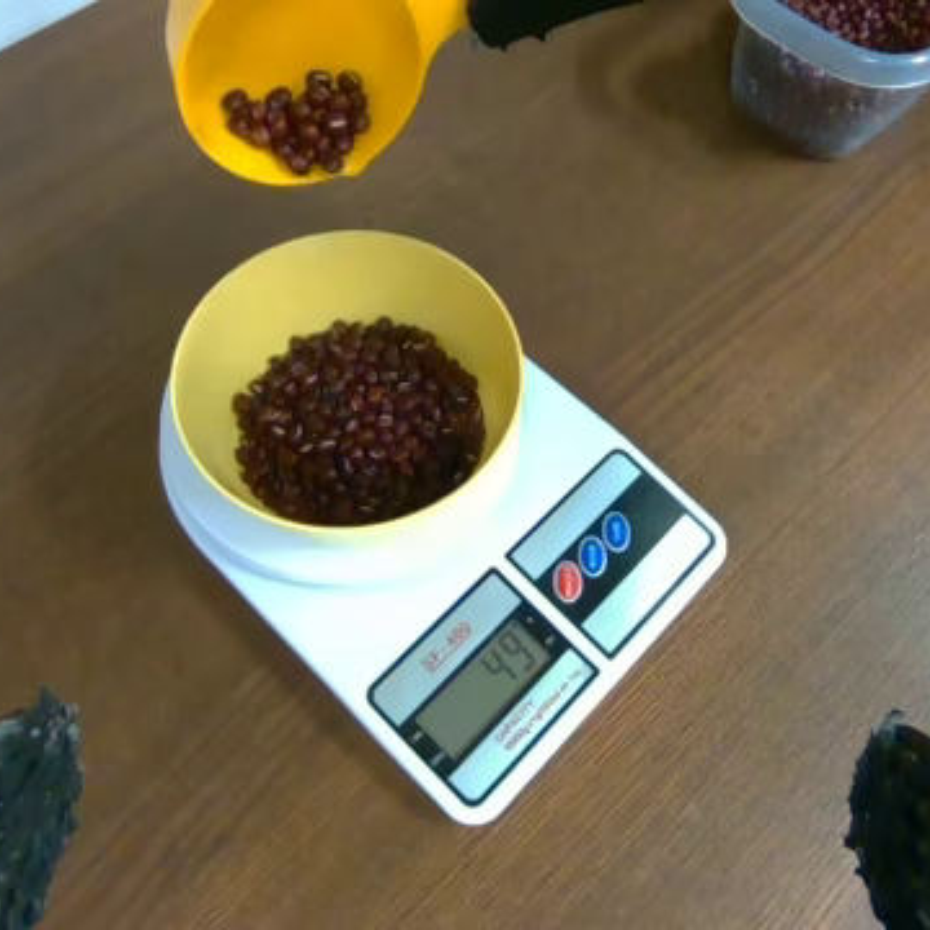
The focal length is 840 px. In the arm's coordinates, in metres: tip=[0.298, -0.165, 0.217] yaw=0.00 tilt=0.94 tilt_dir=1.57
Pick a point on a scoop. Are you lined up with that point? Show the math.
Scoop: pixel (246, 42)
Spot straight below the gripper: (478, 858)
Gap right in the image ≈ -0.058 m
Gap up in the image ≈ 0.176 m
Image right, in the arm's axes = (cos(yaw), sin(yaw)) = (cos(0.00), sin(0.00)) = (1.000, 0.000)
Image up, in the arm's axes = (-sin(yaw), cos(yaw)) = (0.000, 1.000)
Move = gap right * image right + gap up * image up = -0.058 * (1.000, 0.000) + 0.176 * (0.000, 1.000) = (-0.058, 0.176) m
Target = tip + move = (0.298, -0.165) + (-0.058, 0.176) = (0.240, 0.011) m
Distance to move = sqrt((-0.058)^2 + 0.176^2) = 0.185 m
Lined up (within 0.02 m)? 0.185 >= 0.02, so no
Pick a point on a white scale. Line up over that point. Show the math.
White scale: pixel (468, 654)
Spot straight below the gripper: (478, 858)
Gap right in the image ≈ -0.004 m
Gap up in the image ≈ 0.068 m
Image right, in the arm's axes = (cos(yaw), sin(yaw)) = (cos(0.00), sin(0.00)) = (1.000, 0.000)
Image up, in the arm's axes = (-sin(yaw), cos(yaw)) = (0.000, 1.000)
Move = gap right * image right + gap up * image up = -0.004 * (1.000, 0.000) + 0.068 * (0.000, 1.000) = (-0.004, 0.068) m
Target = tip + move = (0.298, -0.165) + (-0.004, 0.068) = (0.294, -0.097) m
Distance to move = sqrt((-0.004)^2 + 0.068^2) = 0.068 m
Lined up to begin with (within 0.02 m)? 0.068 >= 0.02, so no
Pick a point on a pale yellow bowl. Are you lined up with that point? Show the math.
Pale yellow bowl: pixel (360, 275)
Spot straight below the gripper: (478, 858)
Gap right in the image ≈ -0.046 m
Gap up in the image ≈ 0.201 m
Image right, in the arm's axes = (cos(yaw), sin(yaw)) = (cos(0.00), sin(0.00)) = (1.000, 0.000)
Image up, in the arm's axes = (-sin(yaw), cos(yaw)) = (0.000, 1.000)
Move = gap right * image right + gap up * image up = -0.046 * (1.000, 0.000) + 0.201 * (0.000, 1.000) = (-0.046, 0.201) m
Target = tip + move = (0.298, -0.165) + (-0.046, 0.201) = (0.252, 0.036) m
Distance to move = sqrt((-0.046)^2 + 0.201^2) = 0.206 m
Lined up (within 0.02 m)? 0.206 >= 0.02, so no
